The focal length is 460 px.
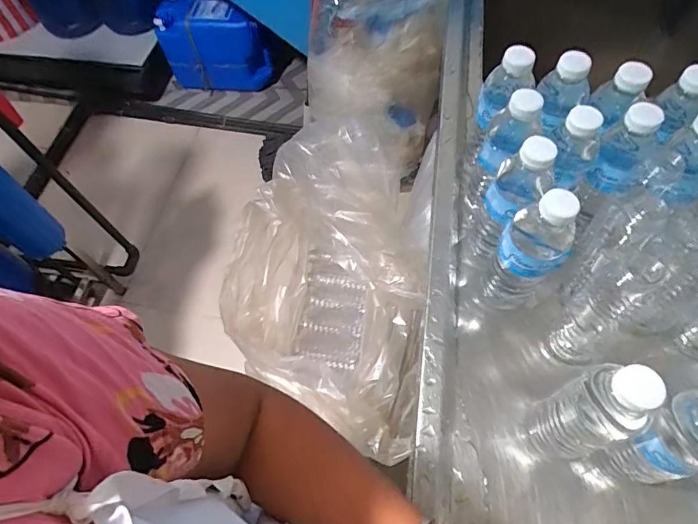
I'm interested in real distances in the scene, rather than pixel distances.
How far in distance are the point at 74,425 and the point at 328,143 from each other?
81.5 cm

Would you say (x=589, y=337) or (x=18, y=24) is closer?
(x=589, y=337)

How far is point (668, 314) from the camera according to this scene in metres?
0.492

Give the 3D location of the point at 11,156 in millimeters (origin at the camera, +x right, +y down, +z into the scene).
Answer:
(-882, -275, 1211)

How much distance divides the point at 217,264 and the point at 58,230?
2.280 ft

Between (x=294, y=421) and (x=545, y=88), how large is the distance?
43.5 cm

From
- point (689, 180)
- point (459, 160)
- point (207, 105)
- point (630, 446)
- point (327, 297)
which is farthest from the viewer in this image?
point (207, 105)

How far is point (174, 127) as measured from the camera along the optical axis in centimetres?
201.6

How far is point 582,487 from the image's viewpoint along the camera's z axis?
1.485 feet

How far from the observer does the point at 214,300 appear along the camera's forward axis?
6.034 ft

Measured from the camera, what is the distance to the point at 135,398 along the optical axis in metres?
0.239

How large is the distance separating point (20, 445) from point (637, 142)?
53.8 cm

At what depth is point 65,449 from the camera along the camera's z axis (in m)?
0.187

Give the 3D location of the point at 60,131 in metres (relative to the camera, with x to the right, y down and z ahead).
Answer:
(-1.380, -0.624, 2.212)

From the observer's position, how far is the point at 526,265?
45.0cm

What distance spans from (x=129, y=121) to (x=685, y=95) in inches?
83.21

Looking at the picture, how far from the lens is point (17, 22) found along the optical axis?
2229 mm

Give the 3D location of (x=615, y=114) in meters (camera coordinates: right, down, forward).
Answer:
(0.283, -0.156, 0.492)

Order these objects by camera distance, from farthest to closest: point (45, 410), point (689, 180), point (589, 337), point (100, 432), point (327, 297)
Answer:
point (327, 297) > point (589, 337) > point (689, 180) > point (100, 432) > point (45, 410)

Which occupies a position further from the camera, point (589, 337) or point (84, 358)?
point (589, 337)

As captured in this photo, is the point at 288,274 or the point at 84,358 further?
the point at 288,274

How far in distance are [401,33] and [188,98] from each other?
127.8 cm

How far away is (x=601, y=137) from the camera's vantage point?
49.3 cm
